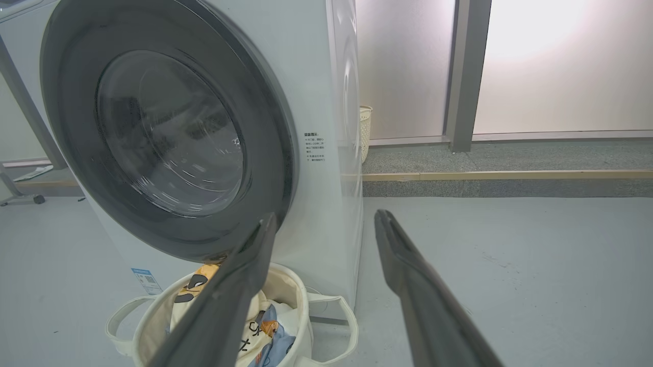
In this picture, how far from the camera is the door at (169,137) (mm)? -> 496mm
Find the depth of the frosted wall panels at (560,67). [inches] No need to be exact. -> 42in
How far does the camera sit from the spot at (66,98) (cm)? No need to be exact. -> 43cm
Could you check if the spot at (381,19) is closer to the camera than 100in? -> Yes
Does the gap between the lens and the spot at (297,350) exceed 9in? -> Yes
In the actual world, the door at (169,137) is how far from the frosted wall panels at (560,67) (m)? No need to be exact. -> 1.51m
